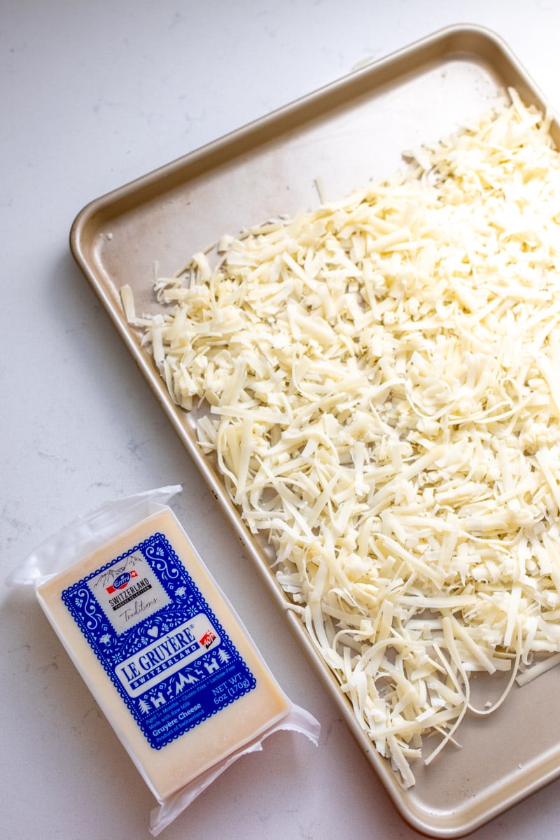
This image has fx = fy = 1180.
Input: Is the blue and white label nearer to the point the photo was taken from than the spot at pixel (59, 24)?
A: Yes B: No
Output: A
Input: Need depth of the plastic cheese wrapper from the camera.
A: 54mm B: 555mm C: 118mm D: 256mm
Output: B
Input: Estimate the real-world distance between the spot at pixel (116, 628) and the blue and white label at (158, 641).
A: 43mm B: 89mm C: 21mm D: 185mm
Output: C
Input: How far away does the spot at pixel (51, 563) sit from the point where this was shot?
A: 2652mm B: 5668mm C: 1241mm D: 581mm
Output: D
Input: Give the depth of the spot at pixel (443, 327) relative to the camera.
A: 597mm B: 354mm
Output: A
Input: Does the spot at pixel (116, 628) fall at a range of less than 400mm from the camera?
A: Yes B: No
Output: B
